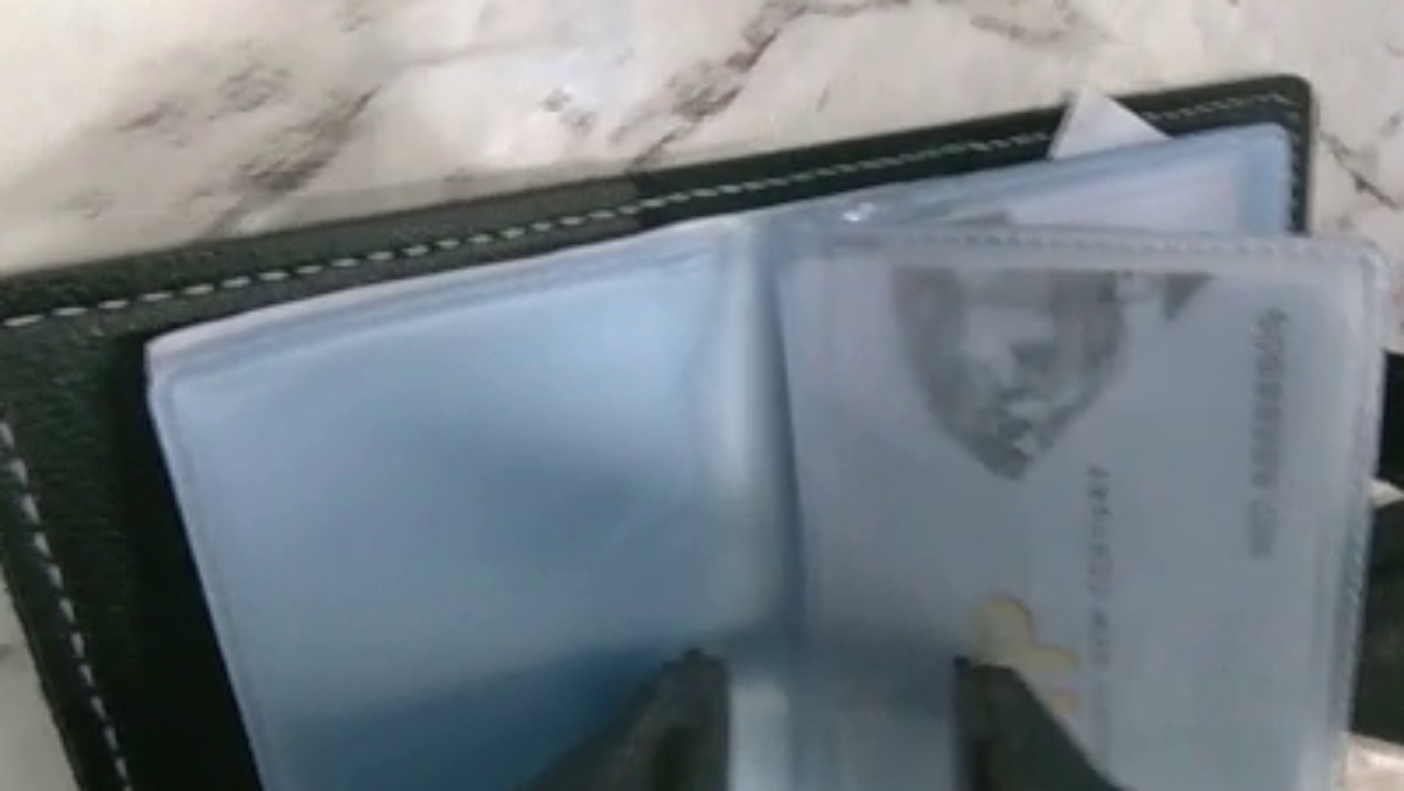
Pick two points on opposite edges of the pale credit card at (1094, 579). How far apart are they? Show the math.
Real size ≈ 5.6 cm
Edges: (806, 594), (1359, 566)
Apparent size = sqrt((1359 - 806)^2 + (594 - 566)^2) = 554 px
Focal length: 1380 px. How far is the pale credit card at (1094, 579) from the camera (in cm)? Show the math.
Depth = focal length * real size / apparent size = 1380 * 5.6 / 554 = 13.9 cm
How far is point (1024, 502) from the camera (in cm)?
13.4
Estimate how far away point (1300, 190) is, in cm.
19.3
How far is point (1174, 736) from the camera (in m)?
0.136
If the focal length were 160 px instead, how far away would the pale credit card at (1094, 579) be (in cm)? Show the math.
Depth = focal length * real size / apparent size = 160 * 5.6 / 554 = 1.6 cm
